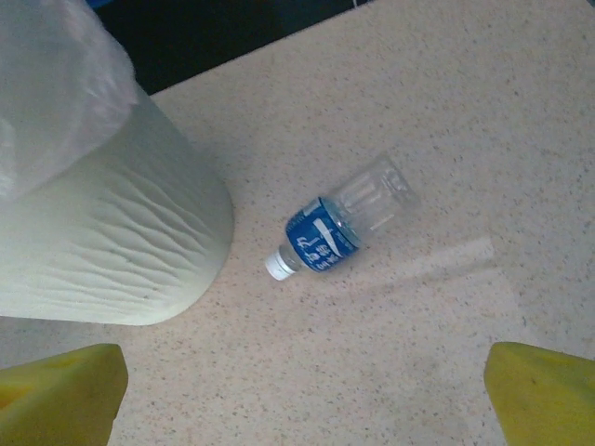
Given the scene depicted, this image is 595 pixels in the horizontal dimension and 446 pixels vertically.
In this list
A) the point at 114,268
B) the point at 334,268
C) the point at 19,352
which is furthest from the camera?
the point at 19,352

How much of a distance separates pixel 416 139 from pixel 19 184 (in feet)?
1.181

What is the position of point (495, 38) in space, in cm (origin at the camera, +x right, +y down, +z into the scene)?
(23.1, -22.1, 42.3)

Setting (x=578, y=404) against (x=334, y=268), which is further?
(x=334, y=268)

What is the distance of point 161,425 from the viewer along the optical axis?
374 millimetres

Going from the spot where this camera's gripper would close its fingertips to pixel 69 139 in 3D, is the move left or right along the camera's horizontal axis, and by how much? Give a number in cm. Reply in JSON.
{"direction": "left", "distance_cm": 12.5}

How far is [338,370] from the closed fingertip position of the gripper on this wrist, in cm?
27.1

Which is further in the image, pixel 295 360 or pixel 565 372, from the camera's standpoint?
pixel 295 360

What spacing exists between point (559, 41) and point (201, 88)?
1.500 feet

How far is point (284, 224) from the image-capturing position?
0.417 metres

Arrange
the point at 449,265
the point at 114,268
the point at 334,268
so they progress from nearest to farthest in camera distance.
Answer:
the point at 114,268 < the point at 449,265 < the point at 334,268

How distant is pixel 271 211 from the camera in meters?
0.428

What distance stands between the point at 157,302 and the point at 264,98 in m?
0.301

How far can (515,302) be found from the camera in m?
0.319

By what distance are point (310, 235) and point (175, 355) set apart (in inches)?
8.19

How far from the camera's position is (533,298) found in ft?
1.035

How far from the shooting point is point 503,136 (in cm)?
37.7

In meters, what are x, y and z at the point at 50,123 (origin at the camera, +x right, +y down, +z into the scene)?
(-0.126, -0.053, 0.183)

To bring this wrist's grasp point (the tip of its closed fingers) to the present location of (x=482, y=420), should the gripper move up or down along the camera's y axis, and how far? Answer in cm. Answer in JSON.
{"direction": "down", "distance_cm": 12.4}

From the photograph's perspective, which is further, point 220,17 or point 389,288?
point 220,17

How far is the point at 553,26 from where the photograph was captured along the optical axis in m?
0.406

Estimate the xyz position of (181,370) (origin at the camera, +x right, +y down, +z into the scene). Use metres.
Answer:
(-0.126, 0.155, 0.389)

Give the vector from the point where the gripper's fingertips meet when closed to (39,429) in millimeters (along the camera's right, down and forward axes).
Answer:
(-48, 2, -29)

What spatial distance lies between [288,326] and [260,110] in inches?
11.38

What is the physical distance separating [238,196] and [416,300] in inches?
9.44

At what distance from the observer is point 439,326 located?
1.083 feet

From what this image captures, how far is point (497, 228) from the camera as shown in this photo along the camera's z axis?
0.346 meters
